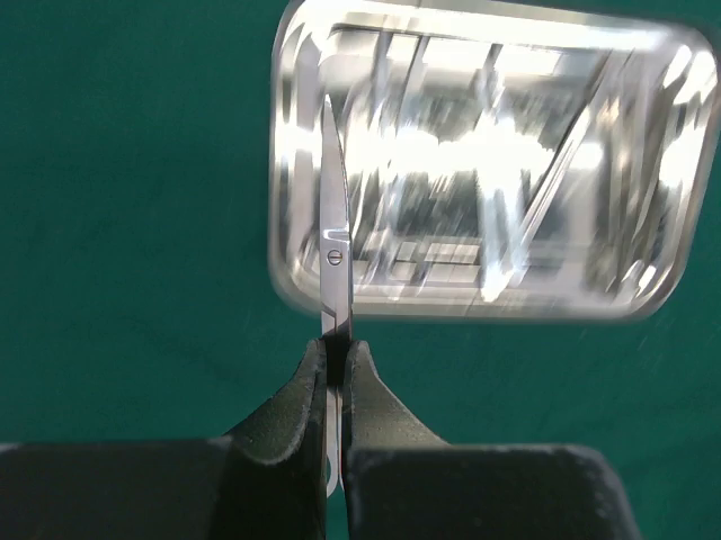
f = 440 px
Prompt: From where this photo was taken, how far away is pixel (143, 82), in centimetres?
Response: 22 centimetres

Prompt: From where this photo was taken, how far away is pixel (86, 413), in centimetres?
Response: 25 centimetres

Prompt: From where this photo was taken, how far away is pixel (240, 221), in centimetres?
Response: 24 centimetres

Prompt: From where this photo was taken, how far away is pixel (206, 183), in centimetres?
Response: 23 centimetres

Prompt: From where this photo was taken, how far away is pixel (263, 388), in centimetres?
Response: 26 centimetres

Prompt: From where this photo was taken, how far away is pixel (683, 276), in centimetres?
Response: 28 centimetres

